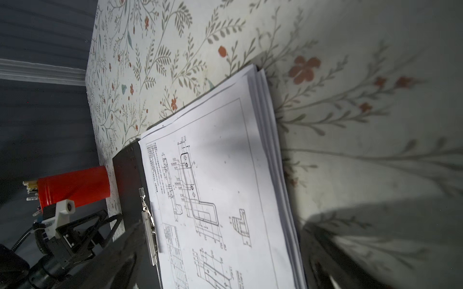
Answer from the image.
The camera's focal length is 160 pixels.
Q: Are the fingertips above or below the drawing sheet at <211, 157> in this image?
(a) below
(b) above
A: (a) below
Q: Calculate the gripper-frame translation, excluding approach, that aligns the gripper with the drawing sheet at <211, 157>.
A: left 0.9 centimeters, up 1.5 centimeters
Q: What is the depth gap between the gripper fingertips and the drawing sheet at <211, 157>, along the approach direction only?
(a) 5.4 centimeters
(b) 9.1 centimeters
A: (a) 5.4 centimeters
